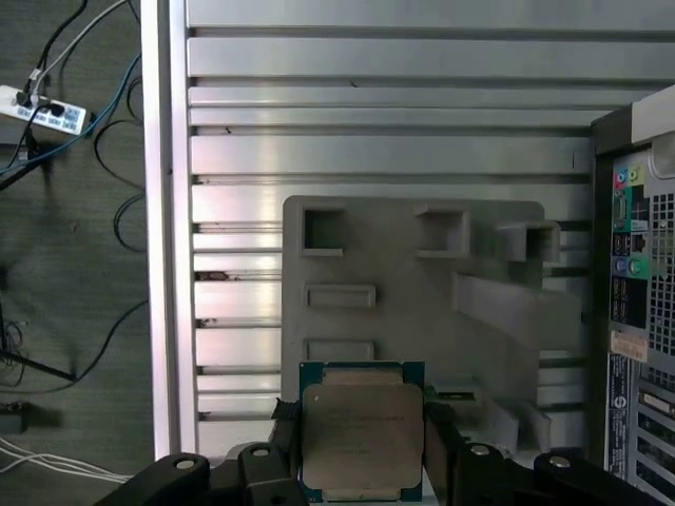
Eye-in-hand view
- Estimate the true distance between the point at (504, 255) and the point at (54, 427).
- 1345 mm
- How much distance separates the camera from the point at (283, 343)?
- 343 mm
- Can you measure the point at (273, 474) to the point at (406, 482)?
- 69 mm
